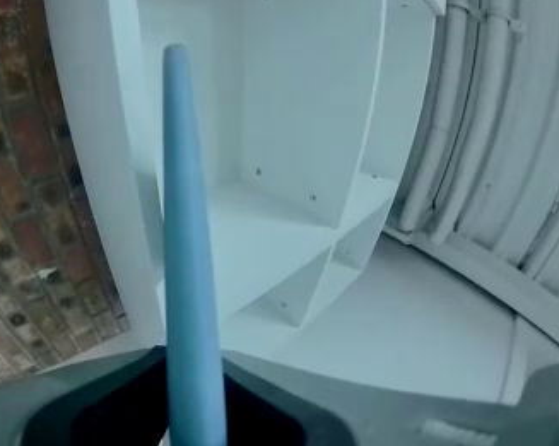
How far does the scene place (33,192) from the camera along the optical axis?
281mm

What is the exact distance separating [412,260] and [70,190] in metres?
1.604

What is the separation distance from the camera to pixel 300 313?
1.919ft

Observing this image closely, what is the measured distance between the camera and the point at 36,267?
0.328 metres

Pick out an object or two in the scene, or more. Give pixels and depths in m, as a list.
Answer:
- book (190,267): 0.088 m

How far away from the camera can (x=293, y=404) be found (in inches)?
2.67

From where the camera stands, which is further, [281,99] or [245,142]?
[245,142]

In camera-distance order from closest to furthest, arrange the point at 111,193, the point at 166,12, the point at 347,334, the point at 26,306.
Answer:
1. the point at 111,193
2. the point at 166,12
3. the point at 26,306
4. the point at 347,334

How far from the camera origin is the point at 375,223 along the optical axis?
73.8cm

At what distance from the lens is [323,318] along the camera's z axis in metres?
1.078

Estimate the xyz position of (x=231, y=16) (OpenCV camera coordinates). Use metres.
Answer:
(-0.056, -0.351, 0.368)

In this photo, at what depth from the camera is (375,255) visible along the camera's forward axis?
1458mm

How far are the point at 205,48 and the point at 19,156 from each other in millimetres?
345

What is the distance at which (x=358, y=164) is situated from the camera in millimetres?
389

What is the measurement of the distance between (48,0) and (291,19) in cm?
32.7

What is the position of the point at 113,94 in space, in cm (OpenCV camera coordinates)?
(-8.4, -7.1, 10.9)

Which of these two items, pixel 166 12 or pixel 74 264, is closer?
pixel 166 12

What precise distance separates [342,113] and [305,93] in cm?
6.9
